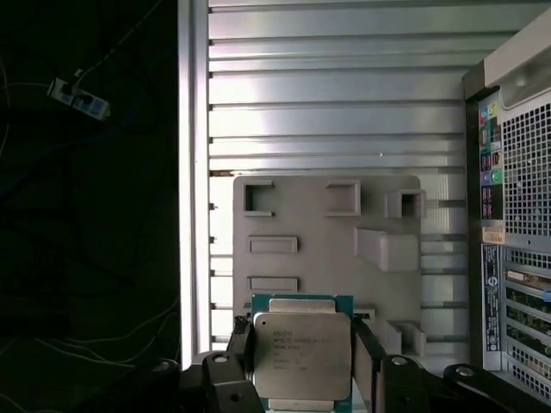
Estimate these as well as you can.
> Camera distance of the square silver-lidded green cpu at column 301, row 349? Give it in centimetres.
14 cm.
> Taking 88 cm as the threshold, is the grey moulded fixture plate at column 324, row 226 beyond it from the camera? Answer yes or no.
No.
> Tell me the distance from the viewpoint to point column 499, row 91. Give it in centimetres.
34 cm.
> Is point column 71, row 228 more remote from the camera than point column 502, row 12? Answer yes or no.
Yes.
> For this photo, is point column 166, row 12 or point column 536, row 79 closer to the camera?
Point column 536, row 79.
